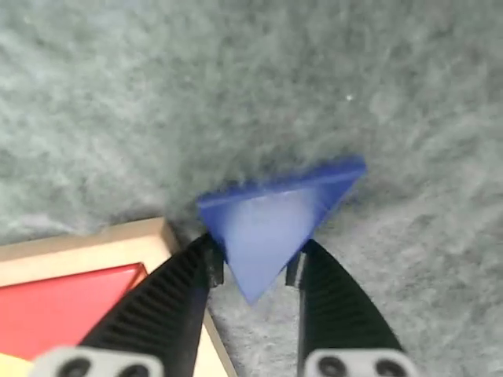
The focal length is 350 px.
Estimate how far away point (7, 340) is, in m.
0.13
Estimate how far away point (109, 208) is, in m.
0.11
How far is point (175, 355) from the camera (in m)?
0.08
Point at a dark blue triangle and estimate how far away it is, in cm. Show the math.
Position in the image: (271, 216)
Edge pixels: (224, 250), (363, 173)
Size in pixels = sqrt((363 - 224)**2 + (250 - 173)**2) = 159 px
Actual size ~ 4.8 cm
Depth = focal length * actual size / size in pixels = 350 * 4.8 / 159 = 10.6 cm
